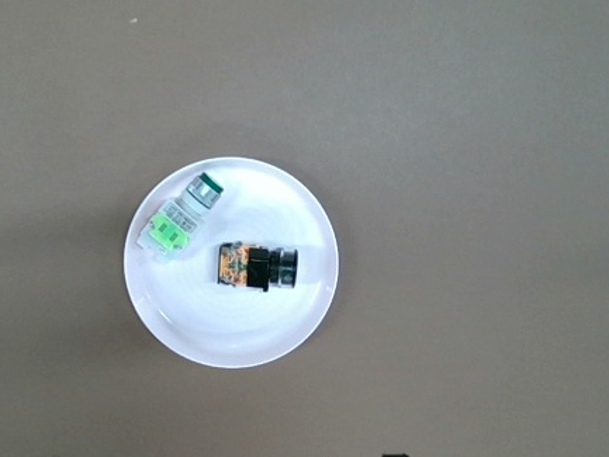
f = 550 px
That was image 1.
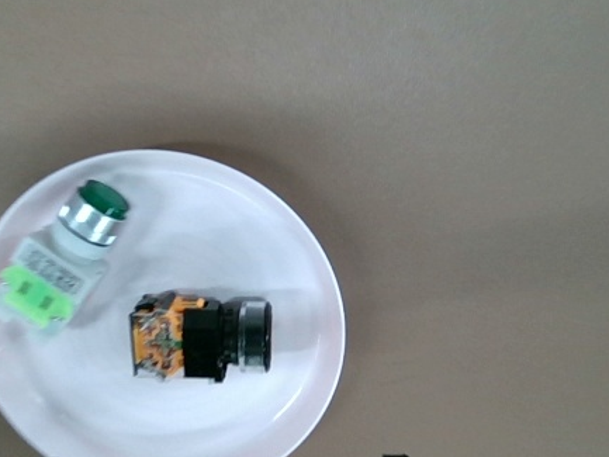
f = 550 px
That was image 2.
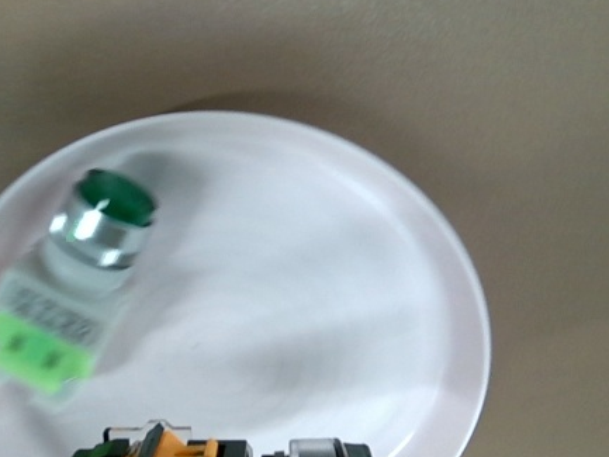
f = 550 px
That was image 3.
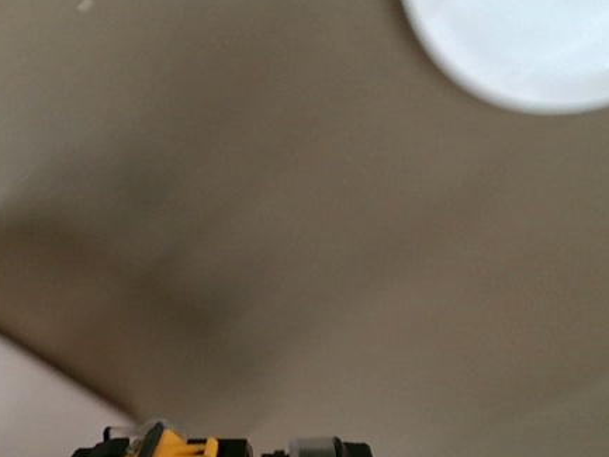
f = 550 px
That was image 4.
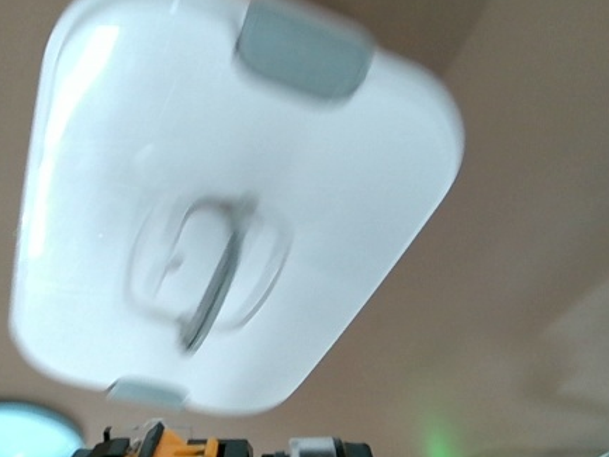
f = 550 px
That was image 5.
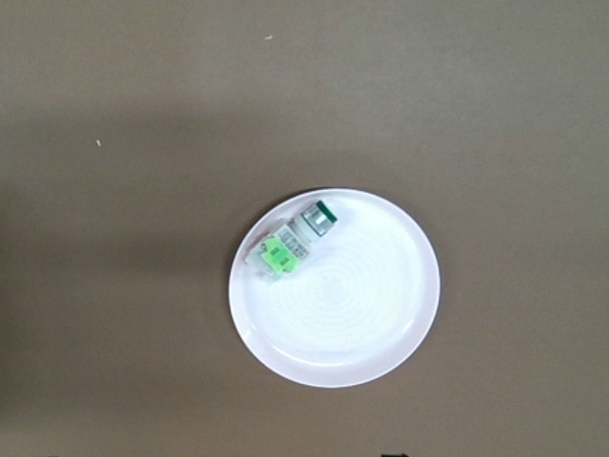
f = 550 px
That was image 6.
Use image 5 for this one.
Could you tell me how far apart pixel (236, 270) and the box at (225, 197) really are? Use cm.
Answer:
approximately 5.9 centimeters
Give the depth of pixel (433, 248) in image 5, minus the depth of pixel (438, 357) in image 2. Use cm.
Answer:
27.9 centimeters
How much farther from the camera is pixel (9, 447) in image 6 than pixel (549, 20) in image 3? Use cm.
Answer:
34.3 centimeters
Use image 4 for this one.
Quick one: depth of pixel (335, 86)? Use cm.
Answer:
approximately 29.9 centimeters
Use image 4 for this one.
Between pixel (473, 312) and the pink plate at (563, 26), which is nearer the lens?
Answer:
the pink plate at (563, 26)
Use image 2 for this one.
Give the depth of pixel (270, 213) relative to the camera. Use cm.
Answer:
approximately 26.5 centimeters
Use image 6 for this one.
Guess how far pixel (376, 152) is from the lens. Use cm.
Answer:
approximately 47.6 centimeters
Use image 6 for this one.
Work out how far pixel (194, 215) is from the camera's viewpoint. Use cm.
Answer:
approximately 47.9 centimeters
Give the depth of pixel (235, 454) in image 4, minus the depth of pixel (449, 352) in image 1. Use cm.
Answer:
-37.5 centimeters
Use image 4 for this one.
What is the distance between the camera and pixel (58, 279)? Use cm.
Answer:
approximately 34.9 centimeters
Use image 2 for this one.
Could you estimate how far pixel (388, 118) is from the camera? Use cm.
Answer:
approximately 26.5 centimeters
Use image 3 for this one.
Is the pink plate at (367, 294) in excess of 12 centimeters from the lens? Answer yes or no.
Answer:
yes
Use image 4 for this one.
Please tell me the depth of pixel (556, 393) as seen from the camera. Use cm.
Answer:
approximately 42.3 centimeters
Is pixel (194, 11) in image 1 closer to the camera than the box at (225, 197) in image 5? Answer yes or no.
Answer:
no
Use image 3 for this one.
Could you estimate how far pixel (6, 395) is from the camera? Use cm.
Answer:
approximately 18.6 centimeters
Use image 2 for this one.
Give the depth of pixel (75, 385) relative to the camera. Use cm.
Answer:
approximately 28.1 centimeters
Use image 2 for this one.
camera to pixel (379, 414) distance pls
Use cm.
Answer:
approximately 30.0 centimeters
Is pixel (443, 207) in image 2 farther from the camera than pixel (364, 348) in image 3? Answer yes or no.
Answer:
yes
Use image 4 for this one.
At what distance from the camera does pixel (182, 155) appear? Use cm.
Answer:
approximately 31.2 centimeters
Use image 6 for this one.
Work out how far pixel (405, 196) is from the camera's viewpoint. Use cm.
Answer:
approximately 48.5 centimeters
